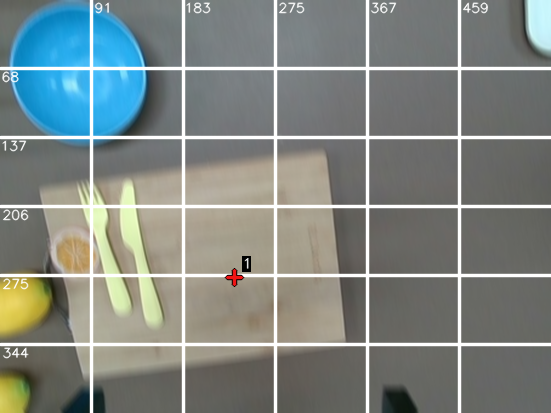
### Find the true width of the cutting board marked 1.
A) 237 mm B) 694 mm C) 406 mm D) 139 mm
A

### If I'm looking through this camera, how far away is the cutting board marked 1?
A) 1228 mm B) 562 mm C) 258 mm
B

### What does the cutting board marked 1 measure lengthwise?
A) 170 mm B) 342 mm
B

